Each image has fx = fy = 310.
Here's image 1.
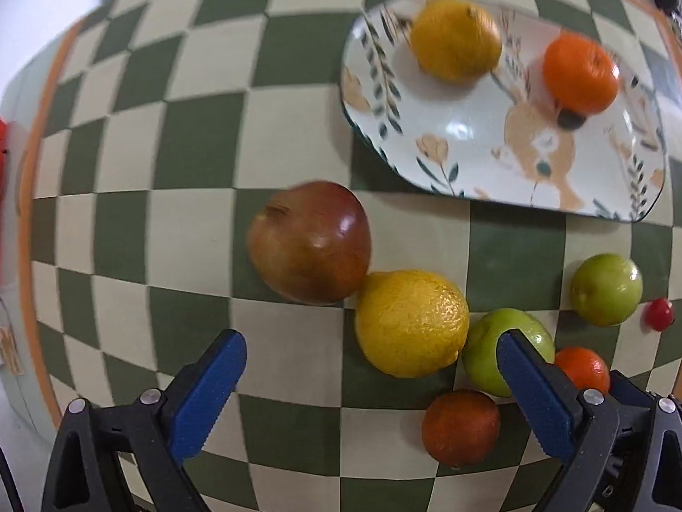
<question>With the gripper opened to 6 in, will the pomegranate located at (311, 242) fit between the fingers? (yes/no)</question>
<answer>Yes</answer>
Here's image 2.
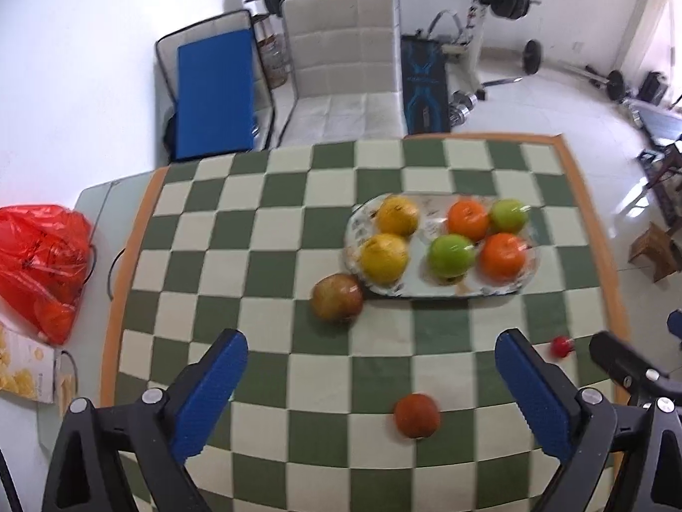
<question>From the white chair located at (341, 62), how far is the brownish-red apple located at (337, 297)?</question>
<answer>~36.8 in</answer>
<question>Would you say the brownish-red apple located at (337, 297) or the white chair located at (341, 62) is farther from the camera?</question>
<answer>the white chair</answer>
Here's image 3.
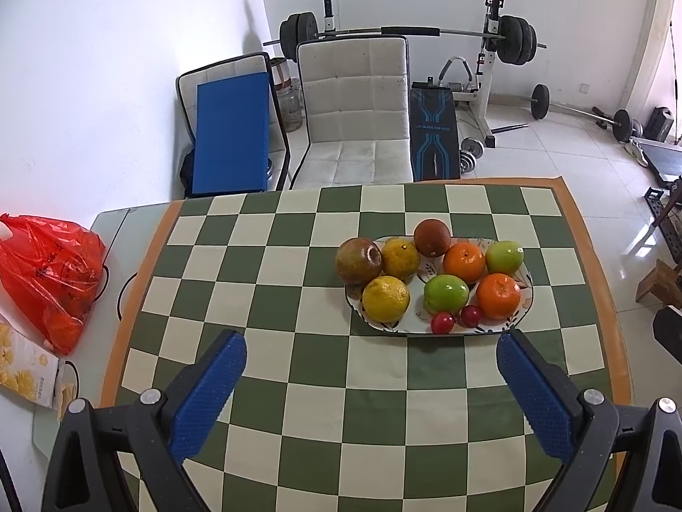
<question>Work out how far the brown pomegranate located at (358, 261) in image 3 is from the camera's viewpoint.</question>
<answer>The camera is 15.4 in from the brown pomegranate located at (358, 261) in image 3.</answer>
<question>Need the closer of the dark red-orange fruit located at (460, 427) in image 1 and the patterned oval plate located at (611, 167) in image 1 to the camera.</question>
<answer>The dark red-orange fruit, I think.</answer>
